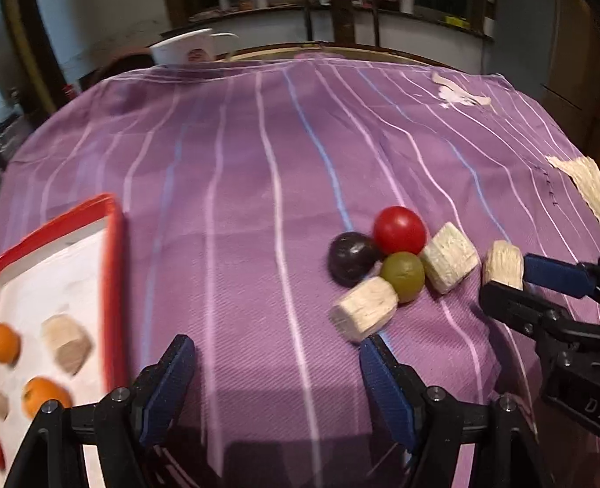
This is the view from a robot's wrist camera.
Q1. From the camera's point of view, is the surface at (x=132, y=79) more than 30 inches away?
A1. No.

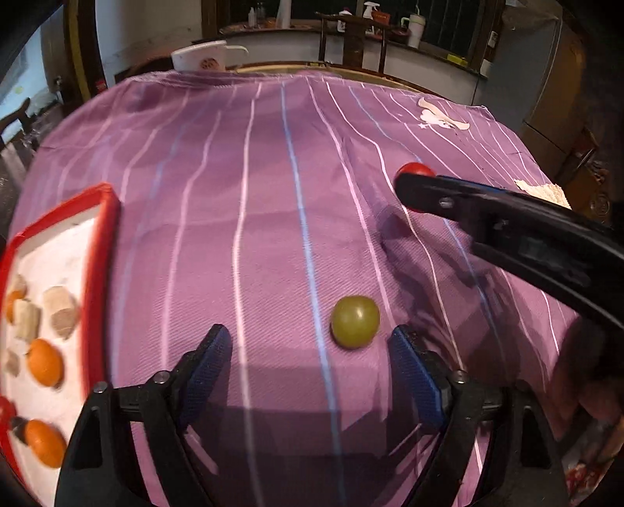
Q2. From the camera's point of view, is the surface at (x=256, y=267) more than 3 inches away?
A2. Yes.

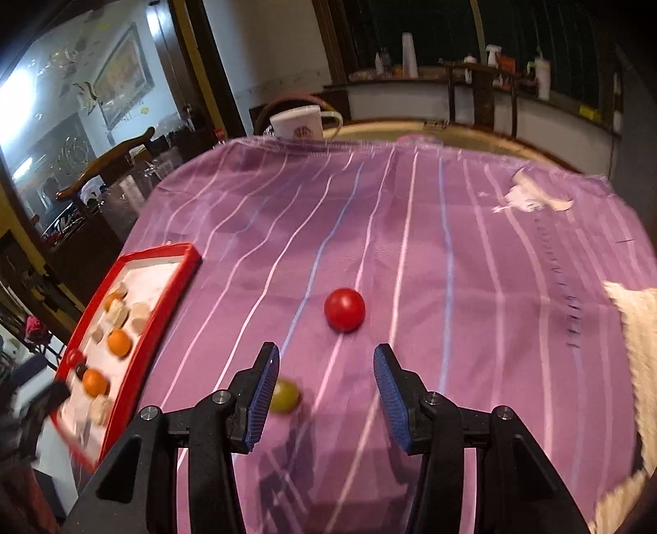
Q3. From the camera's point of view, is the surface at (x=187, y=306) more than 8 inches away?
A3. Yes.

